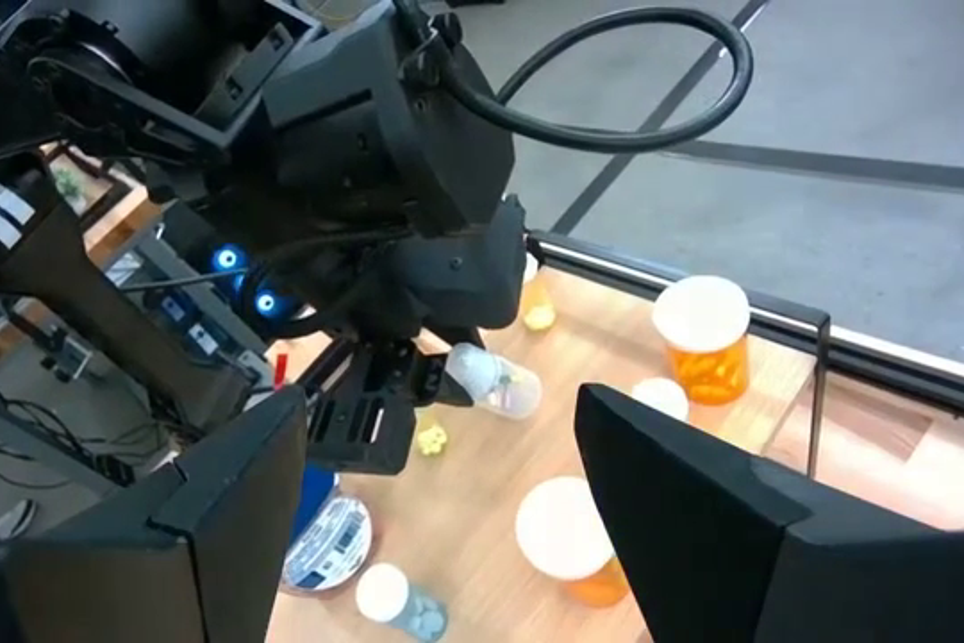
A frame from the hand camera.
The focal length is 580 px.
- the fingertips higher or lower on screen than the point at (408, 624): higher
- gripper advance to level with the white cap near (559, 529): 5 inches
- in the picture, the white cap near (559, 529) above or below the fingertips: below
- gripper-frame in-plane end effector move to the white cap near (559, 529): 2 inches to the right; 5 inches down
